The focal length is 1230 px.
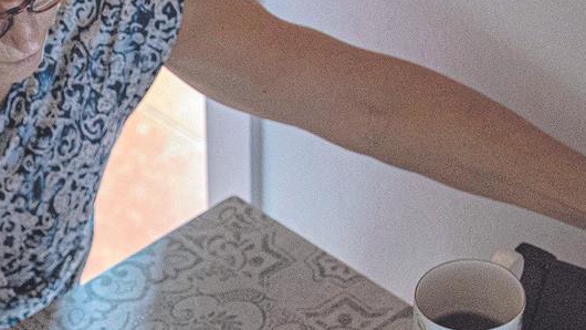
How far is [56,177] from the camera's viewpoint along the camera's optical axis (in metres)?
1.33

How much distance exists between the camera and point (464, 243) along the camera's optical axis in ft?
4.66

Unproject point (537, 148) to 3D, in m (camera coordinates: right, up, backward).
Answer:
(0.23, 0.01, -1.18)

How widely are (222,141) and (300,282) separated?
57cm

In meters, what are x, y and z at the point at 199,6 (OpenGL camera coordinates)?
(-0.10, 0.17, -1.29)

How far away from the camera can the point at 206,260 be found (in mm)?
1258

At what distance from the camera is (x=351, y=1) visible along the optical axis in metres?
1.42

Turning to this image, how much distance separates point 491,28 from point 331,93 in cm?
17

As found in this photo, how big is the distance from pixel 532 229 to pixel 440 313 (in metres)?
0.26

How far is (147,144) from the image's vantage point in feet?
9.29

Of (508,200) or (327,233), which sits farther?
(327,233)

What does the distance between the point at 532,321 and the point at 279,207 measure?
2.12 ft

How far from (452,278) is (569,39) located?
266mm

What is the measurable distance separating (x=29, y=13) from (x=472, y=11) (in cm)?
45

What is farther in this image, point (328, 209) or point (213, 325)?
point (328, 209)

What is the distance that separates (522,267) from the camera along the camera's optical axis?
44.0 inches

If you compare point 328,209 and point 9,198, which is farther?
point 328,209

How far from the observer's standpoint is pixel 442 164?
1.23m

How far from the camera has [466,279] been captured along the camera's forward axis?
43.2 inches

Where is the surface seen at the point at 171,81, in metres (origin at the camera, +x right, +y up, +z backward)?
(-0.30, 0.21, -3.05)

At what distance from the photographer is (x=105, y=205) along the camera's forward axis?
8.67 feet
